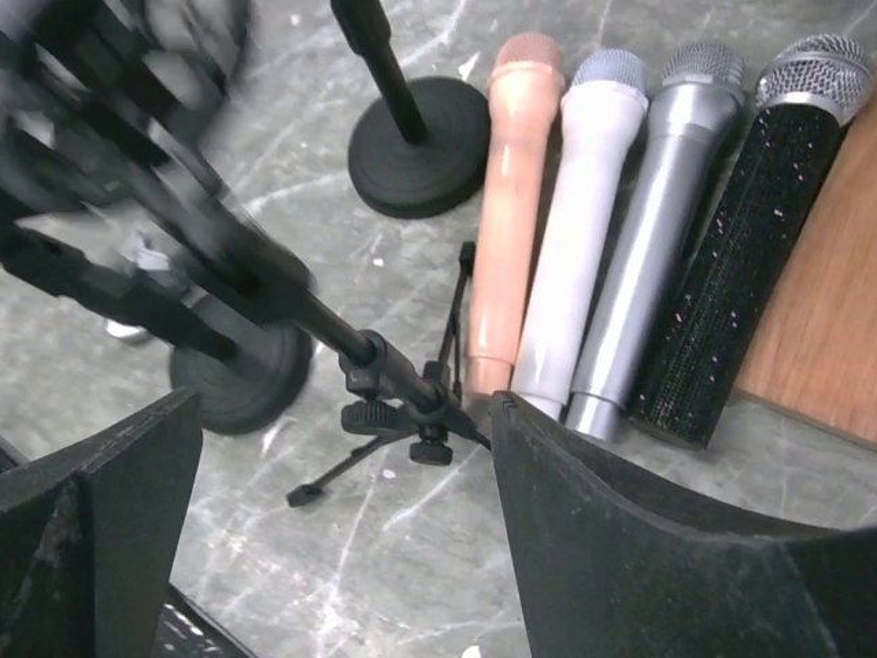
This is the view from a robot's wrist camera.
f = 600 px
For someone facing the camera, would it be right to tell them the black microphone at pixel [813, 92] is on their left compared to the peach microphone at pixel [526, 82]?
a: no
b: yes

b

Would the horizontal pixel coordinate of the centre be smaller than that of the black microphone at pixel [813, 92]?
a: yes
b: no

a

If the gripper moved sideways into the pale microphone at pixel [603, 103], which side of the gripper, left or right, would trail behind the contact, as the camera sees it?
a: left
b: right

a

